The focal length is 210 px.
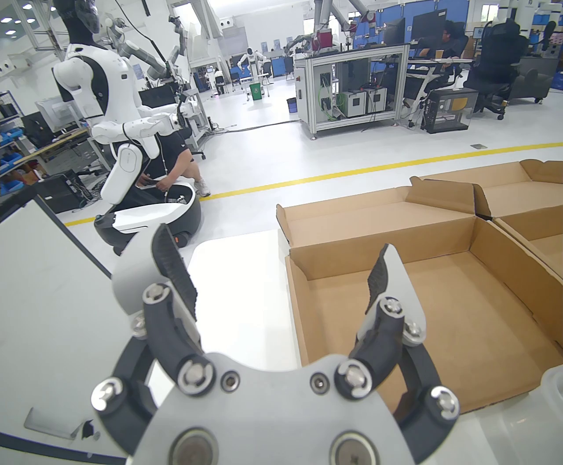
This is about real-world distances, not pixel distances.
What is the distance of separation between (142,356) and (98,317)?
555 mm

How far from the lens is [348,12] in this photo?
2.67 metres

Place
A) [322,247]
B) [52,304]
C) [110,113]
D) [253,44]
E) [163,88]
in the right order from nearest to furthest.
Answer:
1. [322,247]
2. [52,304]
3. [110,113]
4. [163,88]
5. [253,44]

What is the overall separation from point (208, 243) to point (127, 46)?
10.593 ft

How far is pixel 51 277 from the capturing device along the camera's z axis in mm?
382

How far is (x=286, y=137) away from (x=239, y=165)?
3.087ft

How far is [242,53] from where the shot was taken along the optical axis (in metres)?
5.45

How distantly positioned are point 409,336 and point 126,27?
4232mm

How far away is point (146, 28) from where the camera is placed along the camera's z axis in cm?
334.7

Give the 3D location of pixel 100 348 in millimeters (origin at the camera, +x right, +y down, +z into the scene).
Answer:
(-393, 255, 453)

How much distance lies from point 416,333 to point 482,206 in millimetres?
385

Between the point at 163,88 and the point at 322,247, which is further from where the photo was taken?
the point at 163,88

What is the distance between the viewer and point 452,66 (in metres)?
2.31

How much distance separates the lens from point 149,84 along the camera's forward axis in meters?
2.85

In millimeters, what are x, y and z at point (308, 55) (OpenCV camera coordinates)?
(424, -2241, 2527)

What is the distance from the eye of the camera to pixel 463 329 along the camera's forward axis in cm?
25.5

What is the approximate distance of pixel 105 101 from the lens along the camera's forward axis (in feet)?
3.48

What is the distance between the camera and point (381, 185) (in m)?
1.79

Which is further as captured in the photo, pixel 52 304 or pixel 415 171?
pixel 415 171

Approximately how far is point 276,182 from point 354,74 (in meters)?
1.98

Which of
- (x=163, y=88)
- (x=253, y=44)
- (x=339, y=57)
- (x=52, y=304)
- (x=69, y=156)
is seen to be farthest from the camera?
(x=253, y=44)

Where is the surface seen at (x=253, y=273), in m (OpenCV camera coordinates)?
(-0.040, 0.073, 0.408)
